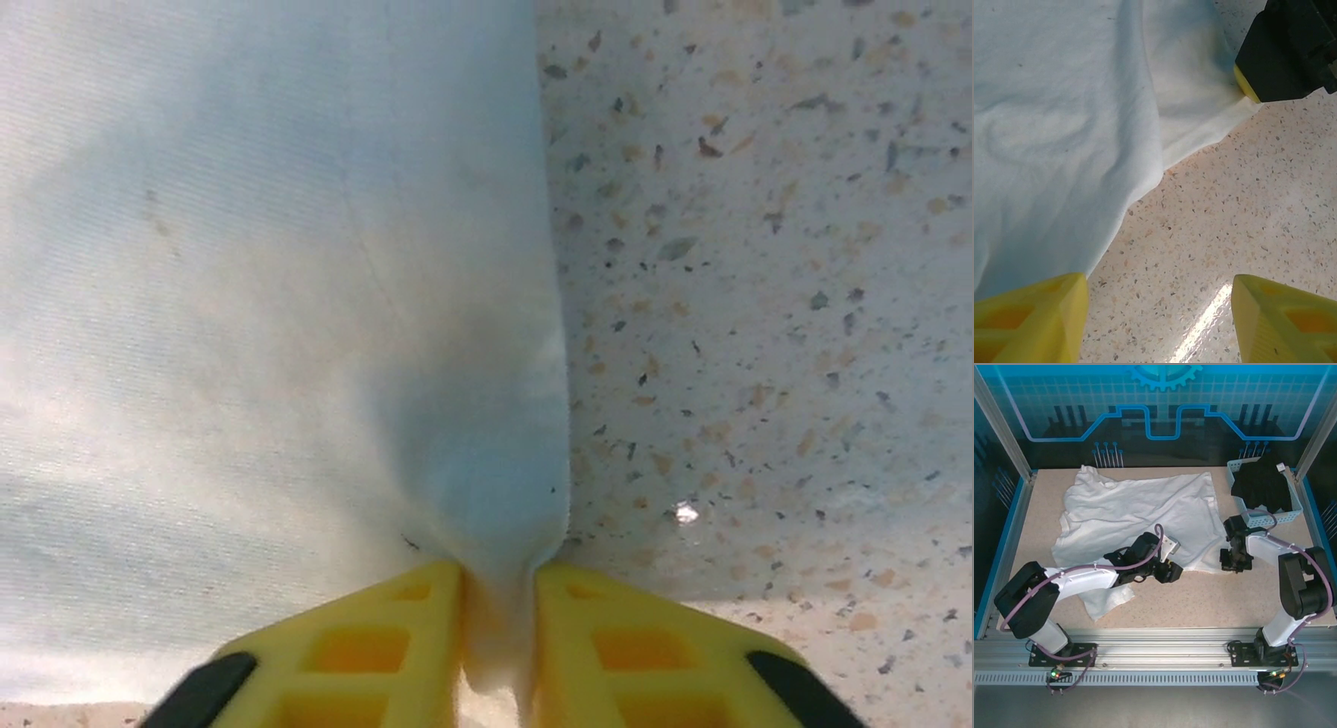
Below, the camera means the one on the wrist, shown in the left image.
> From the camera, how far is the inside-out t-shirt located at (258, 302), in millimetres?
78 millimetres
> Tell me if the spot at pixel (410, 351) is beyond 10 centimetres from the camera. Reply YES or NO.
NO
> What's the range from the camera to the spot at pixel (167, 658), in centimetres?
9.8 centimetres
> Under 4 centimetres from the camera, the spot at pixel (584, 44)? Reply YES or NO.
NO
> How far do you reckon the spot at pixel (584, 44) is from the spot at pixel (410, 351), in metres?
0.043 metres
